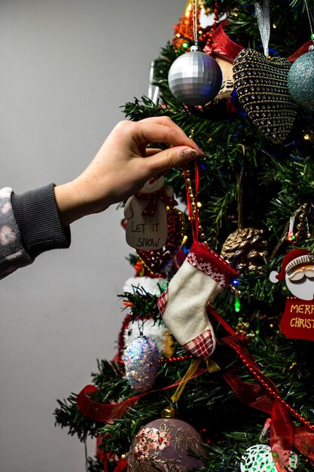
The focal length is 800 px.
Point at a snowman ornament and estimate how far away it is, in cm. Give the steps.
Position in the image: (148, 215)
Endpoints: (140, 249), (159, 177)
Apparent span = √((159 − 140)² + (249 − 177)²) = 74 px
True span ≈ 10.3 cm
Distance from the camera = focal length × true span ÷ apparent span = 800 × 10.3 ÷ 74 = 111.4 cm
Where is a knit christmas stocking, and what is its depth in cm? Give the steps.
Position in the image: (195, 298)
Endpoints: (186, 347), (205, 245)
Apparent span = √((205 − 186)² + (347 − 245)²) = 104 px
True span ≈ 13.9 cm
Distance from the camera = focal length × true span ÷ apparent span = 800 × 13.9 ÷ 104 = 106.9 cm
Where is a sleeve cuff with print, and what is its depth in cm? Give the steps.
Position in the image: (40, 221)
Endpoints: (29, 191), (49, 249)
Apparent span = √((49 − 29)² + (249 − 191)²) = 61 px
True span ≈ 7.7 cm
Distance from the camera = focal length × true span ÷ apparent span = 800 × 7.7 ÷ 61 = 101.0 cm
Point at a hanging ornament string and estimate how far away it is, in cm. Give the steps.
Position in the image: (189, 202)
Endpoints: (195, 161), (195, 240)
Apparent span = 240 − 161 = 79 px
True span ≈ 10.8 cm
Distance from the camera = focal length × true span ÷ apparent span = 800 × 10.8 ÷ 79 = 109.4 cm
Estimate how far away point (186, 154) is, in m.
0.997
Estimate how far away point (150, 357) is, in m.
1.145
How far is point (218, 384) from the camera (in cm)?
112.1
